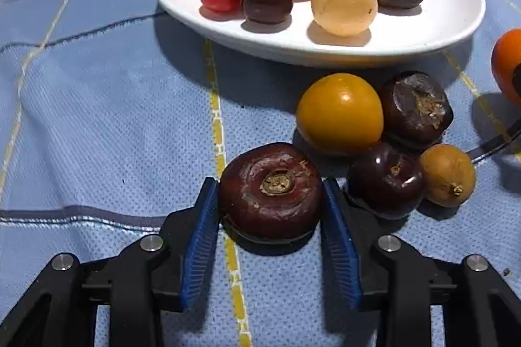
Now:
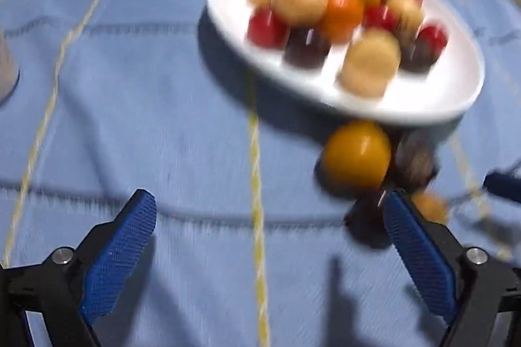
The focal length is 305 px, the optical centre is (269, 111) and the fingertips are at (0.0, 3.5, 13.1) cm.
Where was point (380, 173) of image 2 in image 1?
[374, 129]
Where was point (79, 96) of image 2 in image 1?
[36, 109]
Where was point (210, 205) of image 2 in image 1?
[171, 200]
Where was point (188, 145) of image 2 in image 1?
[146, 138]
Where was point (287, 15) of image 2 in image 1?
out of view
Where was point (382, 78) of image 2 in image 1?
[361, 16]
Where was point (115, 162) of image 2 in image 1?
[70, 170]
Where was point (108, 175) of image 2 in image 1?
[64, 185]
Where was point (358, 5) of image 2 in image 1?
out of view
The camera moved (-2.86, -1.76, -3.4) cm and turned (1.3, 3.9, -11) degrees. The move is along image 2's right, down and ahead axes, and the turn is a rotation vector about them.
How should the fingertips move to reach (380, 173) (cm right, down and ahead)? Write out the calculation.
In image 1: (374, 129)
Lens distortion: too large to triangulate
Estimated depth ≈ 15.6 cm
Right of the camera ≈ 6.1 cm
Down from the camera ≈ 3.4 cm
From the fingertips = (right, down, depth) − fingertips = (6.1, 3.4, 15.6) − (0.0, 3.5, 13.1) = (6.1, -0.1, 2.5) cm
Between the fingers? no
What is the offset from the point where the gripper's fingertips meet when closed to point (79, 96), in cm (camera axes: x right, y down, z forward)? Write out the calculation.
In image 1: (36, 109)
Lens distortion: too large to triangulate
Estimated depth ≈ 18.5 cm
Right of the camera ≈ -13.4 cm
Down from the camera ≈ -1.1 cm
From the fingertips = (right, down, depth) − fingertips = (-13.4, -1.1, 18.5) − (0.0, 3.5, 13.1) = (-13.4, -4.6, 5.4) cm
Between the fingers? no
